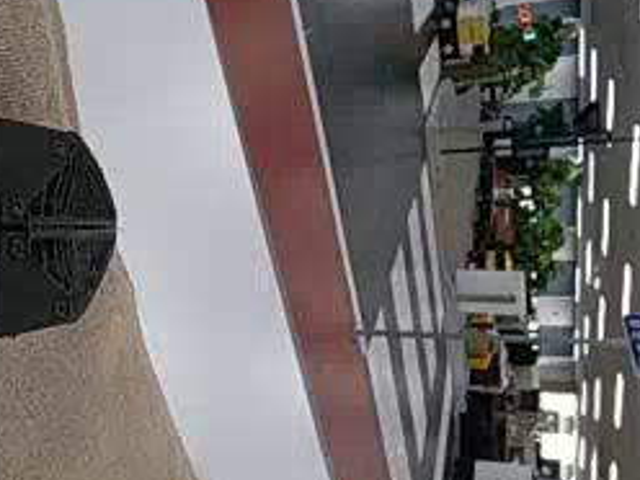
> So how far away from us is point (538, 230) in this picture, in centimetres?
Approximately 1124 centimetres
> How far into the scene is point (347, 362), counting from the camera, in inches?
Approximately 136 inches
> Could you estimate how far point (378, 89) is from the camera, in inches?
Approximately 179 inches
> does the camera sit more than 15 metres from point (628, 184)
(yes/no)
No
